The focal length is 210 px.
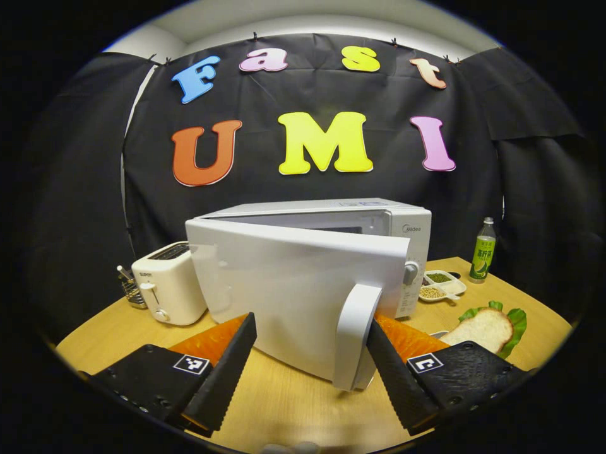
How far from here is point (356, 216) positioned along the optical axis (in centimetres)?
29.2

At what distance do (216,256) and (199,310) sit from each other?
0.227 m

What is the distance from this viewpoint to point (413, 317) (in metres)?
0.317

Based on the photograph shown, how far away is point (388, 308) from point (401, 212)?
18.3 centimetres

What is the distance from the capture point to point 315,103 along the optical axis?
25.76 inches

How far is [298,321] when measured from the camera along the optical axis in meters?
0.175

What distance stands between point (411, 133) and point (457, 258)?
573 millimetres

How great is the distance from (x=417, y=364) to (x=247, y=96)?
92.4 centimetres

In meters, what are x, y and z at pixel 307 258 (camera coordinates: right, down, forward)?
(0.004, 0.027, 0.151)

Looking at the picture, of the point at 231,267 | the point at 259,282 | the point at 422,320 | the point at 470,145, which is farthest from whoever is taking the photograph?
the point at 470,145

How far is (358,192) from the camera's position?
70.0 cm

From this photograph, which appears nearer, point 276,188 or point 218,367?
point 218,367

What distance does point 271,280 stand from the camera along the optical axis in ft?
0.592

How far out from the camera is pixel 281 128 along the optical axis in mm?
669

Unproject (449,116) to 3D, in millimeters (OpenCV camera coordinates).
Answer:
(647, -572, 589)

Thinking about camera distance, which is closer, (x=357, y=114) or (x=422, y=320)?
(x=422, y=320)

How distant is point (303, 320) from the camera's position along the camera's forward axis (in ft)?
0.559

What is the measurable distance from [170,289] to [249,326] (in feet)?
0.891

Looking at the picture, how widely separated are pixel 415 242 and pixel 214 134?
76.3 cm

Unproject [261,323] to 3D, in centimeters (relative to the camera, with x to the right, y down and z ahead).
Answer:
(-5.1, 13.3, 21.5)

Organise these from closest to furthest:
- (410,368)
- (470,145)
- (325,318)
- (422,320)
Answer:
(410,368)
(325,318)
(422,320)
(470,145)

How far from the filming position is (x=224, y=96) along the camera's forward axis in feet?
2.034

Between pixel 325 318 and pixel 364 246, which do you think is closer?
pixel 364 246
